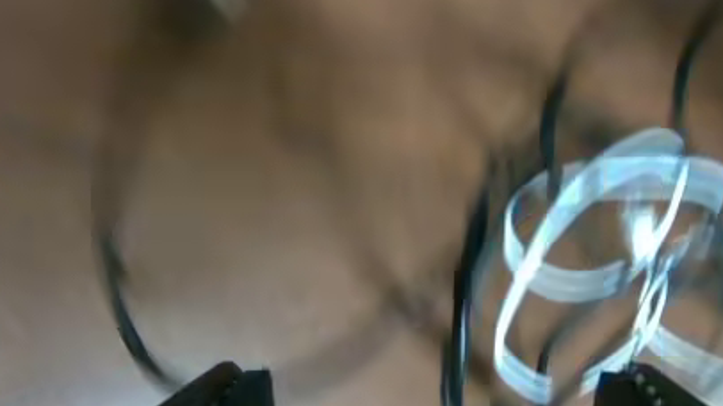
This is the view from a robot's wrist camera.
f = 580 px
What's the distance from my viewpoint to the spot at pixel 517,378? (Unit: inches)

About 10.8 inches from the camera.

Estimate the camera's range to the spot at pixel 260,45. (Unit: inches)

9.6 inches or so.

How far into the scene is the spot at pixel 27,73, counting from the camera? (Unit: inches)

I'd estimate 8.4 inches.

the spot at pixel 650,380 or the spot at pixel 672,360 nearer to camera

The spot at pixel 650,380 is in front.

